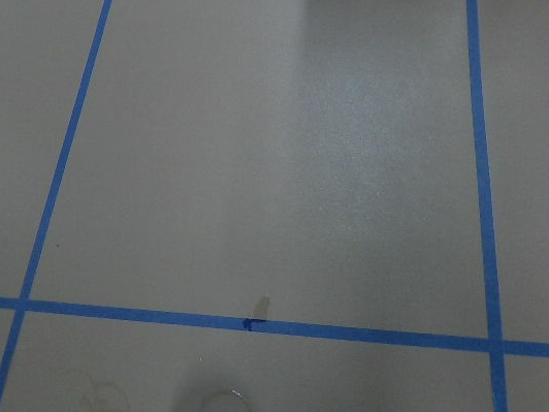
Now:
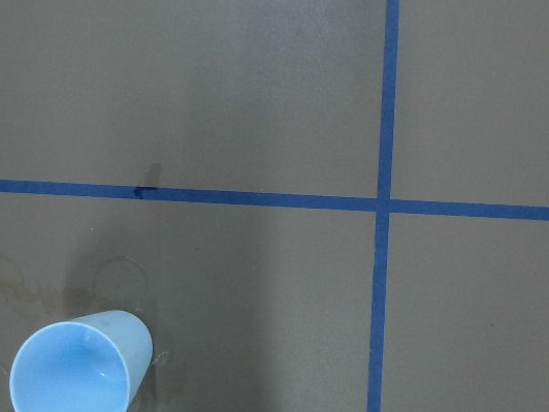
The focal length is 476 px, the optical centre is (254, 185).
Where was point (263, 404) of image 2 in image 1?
out of view
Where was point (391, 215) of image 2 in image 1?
[505, 357]
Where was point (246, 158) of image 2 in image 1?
[352, 294]
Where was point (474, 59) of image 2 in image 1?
out of view
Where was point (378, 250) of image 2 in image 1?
[496, 395]
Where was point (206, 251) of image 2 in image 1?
[314, 388]
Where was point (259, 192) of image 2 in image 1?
[366, 328]
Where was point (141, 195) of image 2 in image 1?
[250, 327]
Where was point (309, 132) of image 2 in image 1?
[412, 271]
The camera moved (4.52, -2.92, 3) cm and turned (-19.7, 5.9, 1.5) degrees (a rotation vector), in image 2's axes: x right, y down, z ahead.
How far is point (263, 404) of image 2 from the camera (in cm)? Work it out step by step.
Match in image 1: out of view, so can't triangulate
Depth by eye ≈ 36.2 cm
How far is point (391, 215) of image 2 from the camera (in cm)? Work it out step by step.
Match in image 1: (505, 357)
Lens distortion: small
Corrected for the turn = (505, 357) rotated by (19.7, -5.9, -1.5) degrees = (435, 177)
Shift in x = 435 − 391 = 44 px
Pixels from centre = 435 − 254 = 181 px
Depth = (focal length × move right − pixels from centre × move ahead) / shift = (476 × 4.52 − 181 × 3) / 44 = (2151.52 − 543) / 44 = 1608.52 / 44 = 36.6 cm
